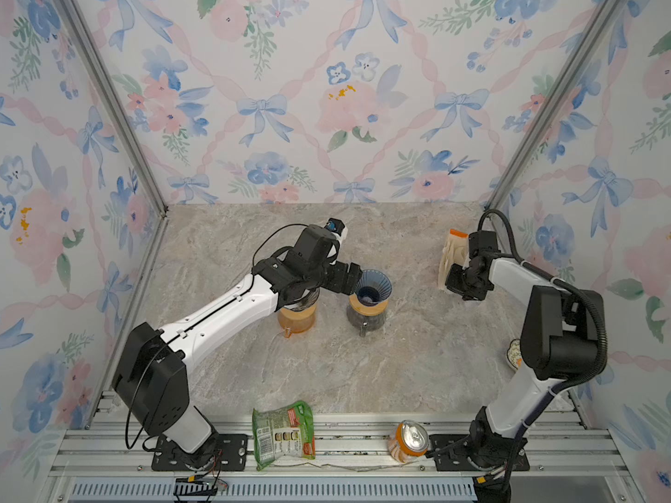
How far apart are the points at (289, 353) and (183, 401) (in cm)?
45.7
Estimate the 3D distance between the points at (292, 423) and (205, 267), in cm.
52.8
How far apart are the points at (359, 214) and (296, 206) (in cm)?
22.5
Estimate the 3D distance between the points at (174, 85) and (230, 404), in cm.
83.7
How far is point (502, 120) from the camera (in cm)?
101.5
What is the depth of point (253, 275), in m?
0.562
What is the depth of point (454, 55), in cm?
87.6
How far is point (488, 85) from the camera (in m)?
0.937
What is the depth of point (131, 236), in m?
1.074
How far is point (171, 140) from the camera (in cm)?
106.0
